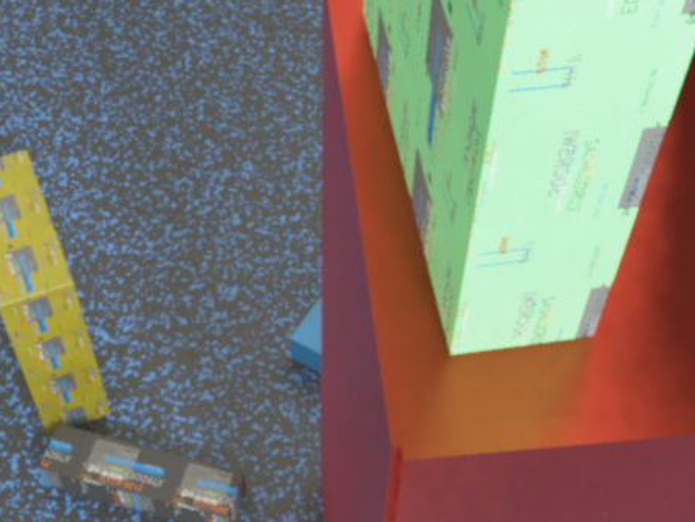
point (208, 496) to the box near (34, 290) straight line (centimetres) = 23.6
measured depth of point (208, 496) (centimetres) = 99.8
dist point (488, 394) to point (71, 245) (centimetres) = 84.2
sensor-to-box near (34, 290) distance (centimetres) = 91.1
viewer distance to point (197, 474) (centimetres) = 101.0
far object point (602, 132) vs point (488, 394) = point (488, 394)
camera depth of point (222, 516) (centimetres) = 98.8
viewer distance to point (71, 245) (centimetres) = 120.2
